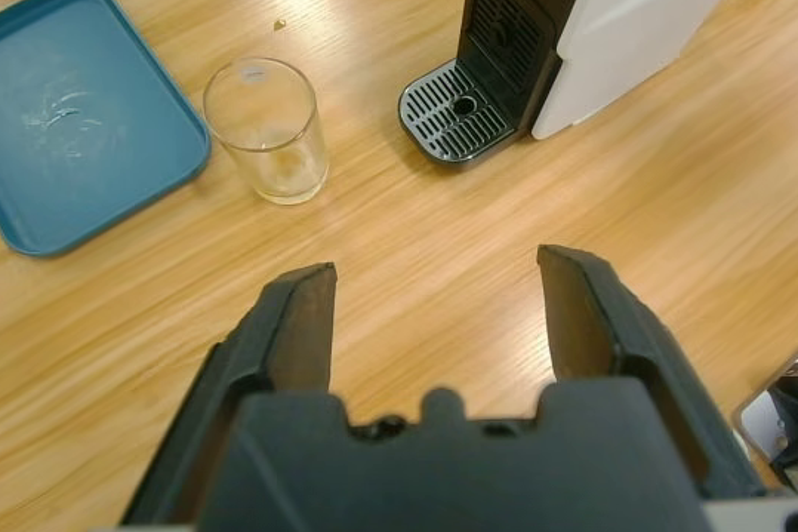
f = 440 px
> How do the white coffee machine near (582, 3) and the grate near (453, 119) compare, which is closer to the camera? Answer in a sentence.
The white coffee machine is closer.
> How wide is the grate near (453, 119) where the fingers would close on it? Answer in a sentence.
I'd put it at 7.2 centimetres.
> So how far away from us is the blue tray near (71, 129) in this picture? Tell me briefly.
35.7 centimetres from the camera.
